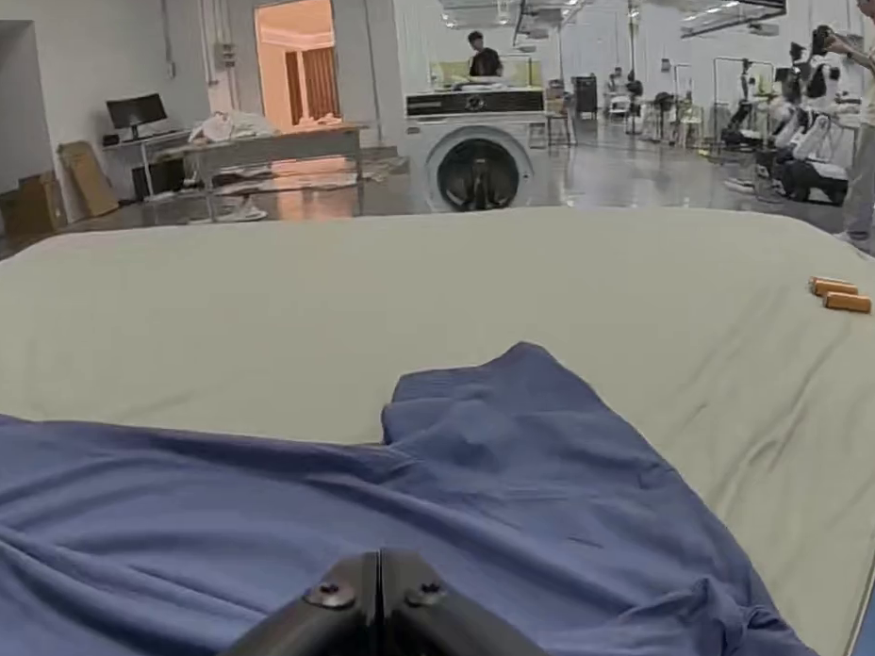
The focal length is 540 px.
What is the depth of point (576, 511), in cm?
31.6
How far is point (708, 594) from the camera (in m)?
0.23
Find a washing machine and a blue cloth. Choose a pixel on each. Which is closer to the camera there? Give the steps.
Washing machine: at (477, 155), depth: about 221.7 cm
Blue cloth: at (50, 577), depth: about 28.8 cm
Comparison: 28.8 < 221.7
Answer: blue cloth
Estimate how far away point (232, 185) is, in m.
6.37
